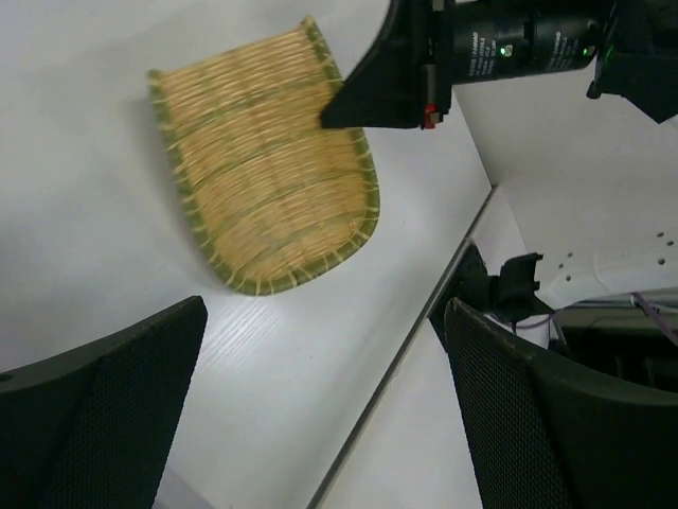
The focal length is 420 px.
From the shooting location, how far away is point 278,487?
0.406 meters

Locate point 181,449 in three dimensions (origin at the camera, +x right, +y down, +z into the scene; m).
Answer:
(-0.131, 0.158, 0.342)

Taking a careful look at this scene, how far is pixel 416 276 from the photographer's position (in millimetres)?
608

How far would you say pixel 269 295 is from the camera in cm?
42.0

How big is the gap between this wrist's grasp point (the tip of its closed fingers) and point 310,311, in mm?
313

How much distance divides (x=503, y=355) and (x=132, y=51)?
379mm

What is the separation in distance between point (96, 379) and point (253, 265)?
0.295 metres

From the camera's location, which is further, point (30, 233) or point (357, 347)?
point (357, 347)

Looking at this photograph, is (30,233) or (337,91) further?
(337,91)

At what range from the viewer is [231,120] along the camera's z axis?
0.323 meters

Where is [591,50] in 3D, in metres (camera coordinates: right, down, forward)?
(0.177, -0.146, 0.288)

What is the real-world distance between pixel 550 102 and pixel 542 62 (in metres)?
0.480

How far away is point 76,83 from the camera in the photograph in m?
0.311

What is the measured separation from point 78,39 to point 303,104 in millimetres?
177

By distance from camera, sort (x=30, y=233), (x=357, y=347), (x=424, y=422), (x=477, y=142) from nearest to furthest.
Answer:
(x=30, y=233) → (x=357, y=347) → (x=424, y=422) → (x=477, y=142)

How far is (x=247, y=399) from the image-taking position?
0.391 m

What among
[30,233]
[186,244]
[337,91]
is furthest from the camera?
[186,244]

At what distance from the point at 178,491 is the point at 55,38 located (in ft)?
1.190

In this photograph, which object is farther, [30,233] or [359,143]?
[359,143]

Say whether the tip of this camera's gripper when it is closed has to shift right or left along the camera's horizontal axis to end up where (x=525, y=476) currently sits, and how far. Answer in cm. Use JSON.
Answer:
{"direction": "right", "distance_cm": 4.4}

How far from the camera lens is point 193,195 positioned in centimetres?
31.9

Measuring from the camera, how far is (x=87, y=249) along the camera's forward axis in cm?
30.6

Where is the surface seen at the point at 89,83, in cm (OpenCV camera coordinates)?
(-19.2, -13.5, 31.7)

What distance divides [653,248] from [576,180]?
1.138ft

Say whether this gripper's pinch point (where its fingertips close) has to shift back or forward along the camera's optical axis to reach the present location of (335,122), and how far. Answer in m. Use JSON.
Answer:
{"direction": "forward", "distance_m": 0.196}

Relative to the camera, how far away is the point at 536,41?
0.282 meters

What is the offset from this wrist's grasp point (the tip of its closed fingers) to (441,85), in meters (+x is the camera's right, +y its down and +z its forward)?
(0.080, -0.141, 0.149)
